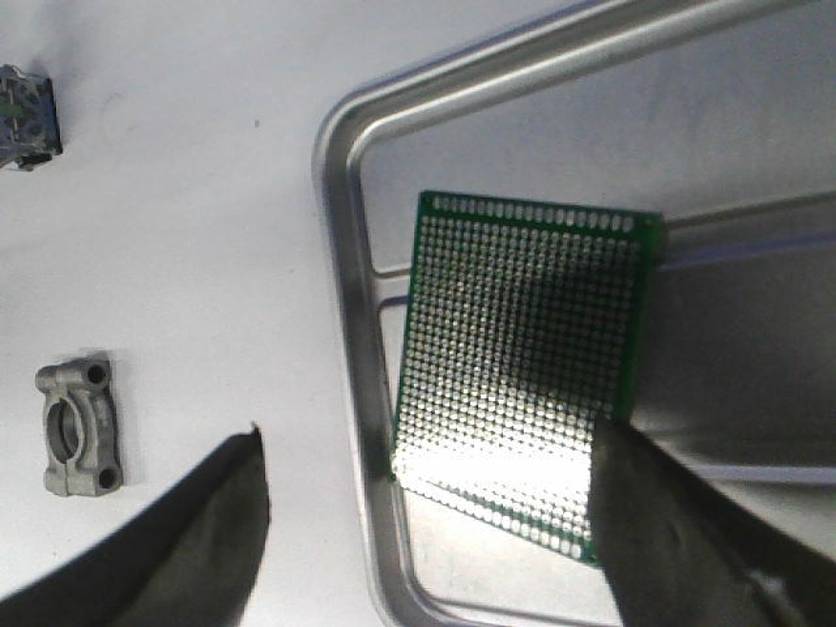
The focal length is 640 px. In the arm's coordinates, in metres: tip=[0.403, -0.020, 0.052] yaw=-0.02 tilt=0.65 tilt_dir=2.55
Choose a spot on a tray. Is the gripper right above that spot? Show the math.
Tray: pixel (681, 110)
Where the gripper would land: (529, 426)
Error right in the image ≈ 0.034 m
Error up in the image ≈ 0.069 m
Image right, in the arm's axes = (cos(yaw), sin(yaw)) = (cos(-0.02), sin(-0.02)) = (1.000, -0.020)
Image up, in the arm's axes = (-sin(yaw), cos(yaw)) = (0.020, 1.000)
Move = error right × image right + error up × image up = 0.034 × (1.000, -0.020) + 0.069 × (0.020, 1.000) = (0.035, 0.068) m
Target = tip + move = (0.403, -0.020) + (0.035, 0.068) = (0.438, 0.048) m
Length of the move = √(0.035² + 0.068²) = 0.076 m
Lined up (within 0.02 m)? 0.076 ≥ 0.02, so no
